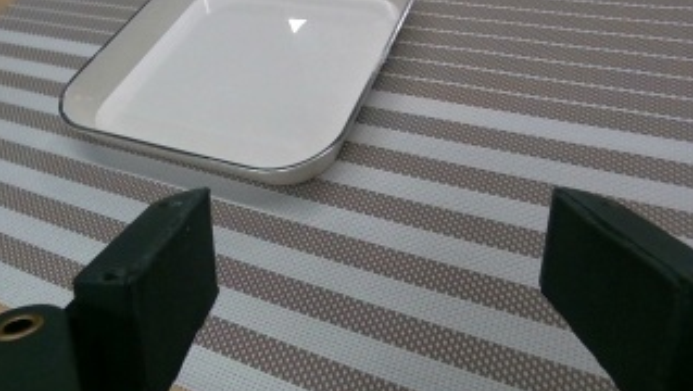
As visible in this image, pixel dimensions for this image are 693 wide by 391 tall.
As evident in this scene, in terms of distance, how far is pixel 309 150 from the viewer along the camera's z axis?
210 mm

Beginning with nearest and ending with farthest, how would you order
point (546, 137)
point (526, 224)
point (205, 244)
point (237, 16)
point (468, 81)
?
point (205, 244)
point (526, 224)
point (546, 137)
point (468, 81)
point (237, 16)

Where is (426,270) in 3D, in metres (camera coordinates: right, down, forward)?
(0.029, 0.027, 0.170)

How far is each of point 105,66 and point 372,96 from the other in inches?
5.63

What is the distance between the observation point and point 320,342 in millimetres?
160

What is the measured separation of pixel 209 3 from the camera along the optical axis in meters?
0.292

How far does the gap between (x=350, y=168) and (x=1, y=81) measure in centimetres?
22.9

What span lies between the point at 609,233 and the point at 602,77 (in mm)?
162

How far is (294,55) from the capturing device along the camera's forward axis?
9.83 inches

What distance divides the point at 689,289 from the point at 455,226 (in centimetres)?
11.5

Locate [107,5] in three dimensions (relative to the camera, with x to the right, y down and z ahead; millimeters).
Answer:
(-160, -127, 310)

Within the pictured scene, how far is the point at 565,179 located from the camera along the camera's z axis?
0.183 metres

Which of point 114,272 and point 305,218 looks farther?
point 305,218

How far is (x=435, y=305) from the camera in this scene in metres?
0.162

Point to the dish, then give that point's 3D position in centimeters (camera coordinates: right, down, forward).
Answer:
(250, 64), at (-5.1, -7.0, 25.1)

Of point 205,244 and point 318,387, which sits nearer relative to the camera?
point 205,244

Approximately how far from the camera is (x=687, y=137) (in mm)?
186

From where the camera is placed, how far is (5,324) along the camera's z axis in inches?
2.45
